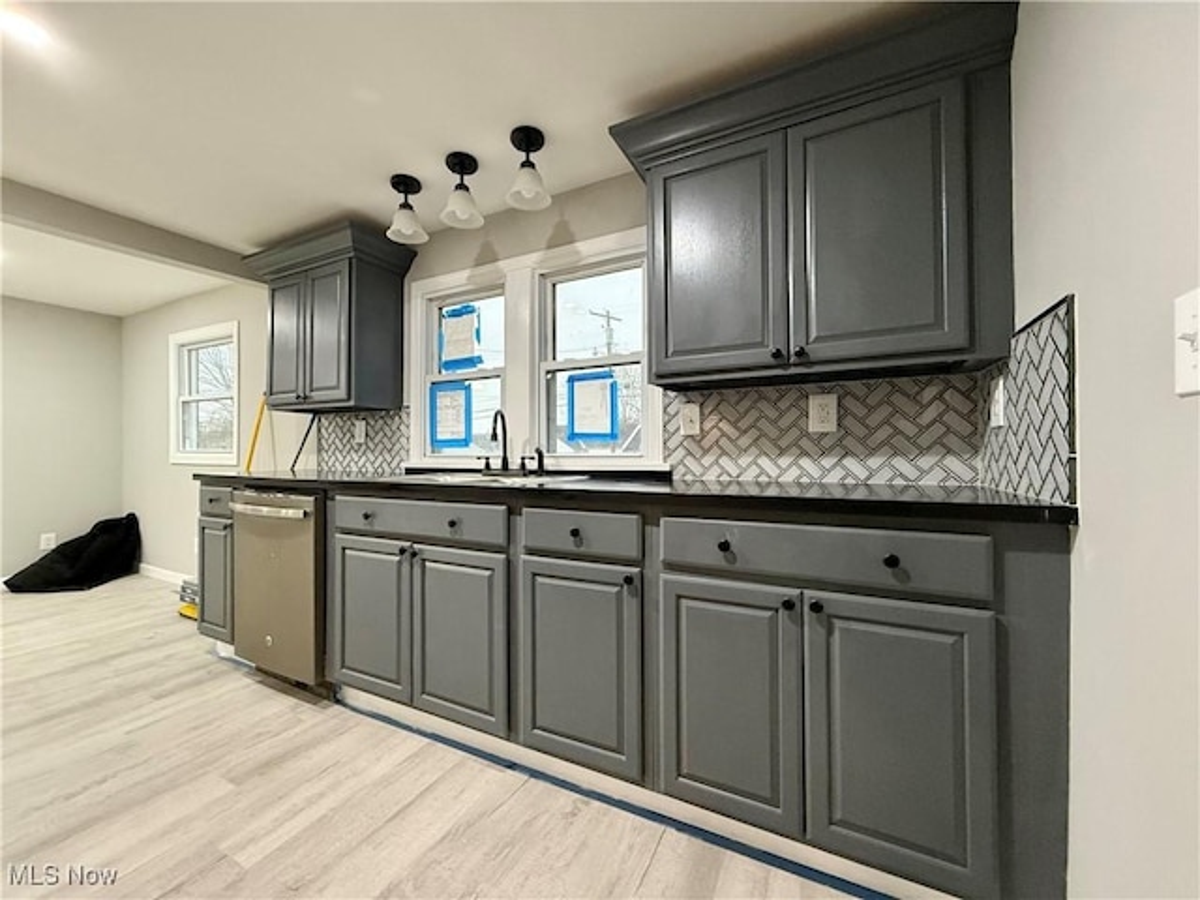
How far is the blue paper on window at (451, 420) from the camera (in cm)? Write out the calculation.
Edge pixels: (449, 380), (451, 450)
Real span ≈ 38.6 cm
Span in the image = √((451 - 449)² + (450 - 380)²) = 70 px
Focal length ≈ 530 px
Distance = focal length · real span / span in the image = 530 · 38.6 / 70 = 292.3 cm
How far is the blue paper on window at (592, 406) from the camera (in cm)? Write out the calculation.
Edge pixels: (592, 370), (593, 444)
Real span ≈ 35.0 cm
Span in the image = √((593 - 592)² + (444 - 370)²) = 74 px
Distance = focal length · real span / span in the image = 530 · 35.0 / 74 = 250.7 cm
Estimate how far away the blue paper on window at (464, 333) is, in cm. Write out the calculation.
Edge pixels: (458, 304), (462, 370)
Real span ≈ 36.8 cm
Span in the image = √((462 - 458)² + (370 - 304)²) = 66 px
Distance = focal length · real span / span in the image = 530 · 36.8 / 66 = 295.5 cm
